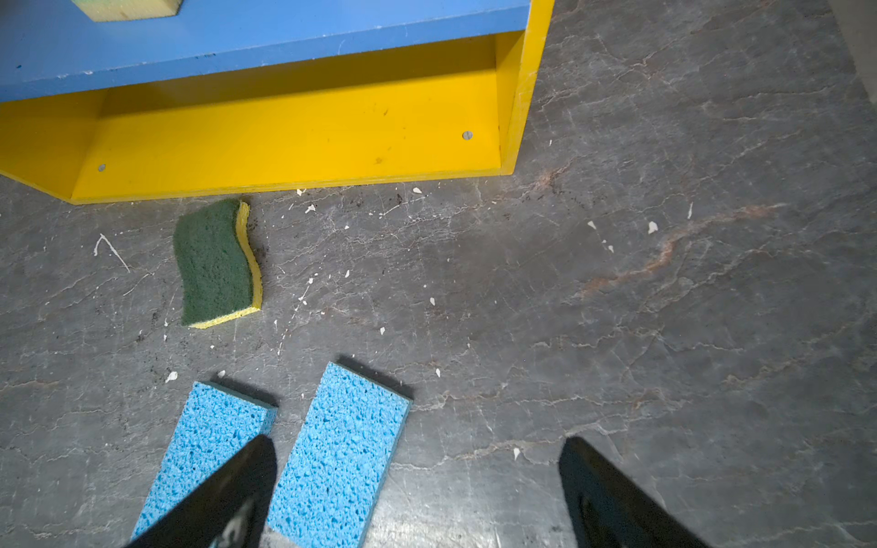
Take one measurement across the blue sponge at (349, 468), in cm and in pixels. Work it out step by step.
True size ~ 7.5 cm
Edge pixels: (295, 446), (382, 482)
Size in the image = sqrt((382 - 295)**2 + (482 - 446)**2) = 94 px
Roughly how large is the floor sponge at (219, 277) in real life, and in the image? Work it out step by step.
True size ~ 11.4 cm
Edge pixels: (211, 204), (224, 321)
Size in the image = sqrt((224 - 211)**2 + (321 - 204)**2) = 118 px
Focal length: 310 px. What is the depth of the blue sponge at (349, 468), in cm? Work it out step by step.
Depth = focal length * true size / size in the image = 310 * 7.5 / 94 = 24.7 cm
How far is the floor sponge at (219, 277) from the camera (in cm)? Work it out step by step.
Depth = focal length * true size / size in the image = 310 * 11.4 / 118 = 29.9 cm
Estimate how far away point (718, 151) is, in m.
0.27
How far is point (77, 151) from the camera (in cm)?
35.6
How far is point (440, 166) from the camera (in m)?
0.29
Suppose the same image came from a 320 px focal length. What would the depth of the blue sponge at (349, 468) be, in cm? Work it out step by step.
Depth = focal length * true size / size in the image = 320 * 7.5 / 94 = 25.5 cm
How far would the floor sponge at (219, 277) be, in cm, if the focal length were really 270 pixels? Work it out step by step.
Depth = focal length * true size / size in the image = 270 * 11.4 / 118 = 26.1 cm
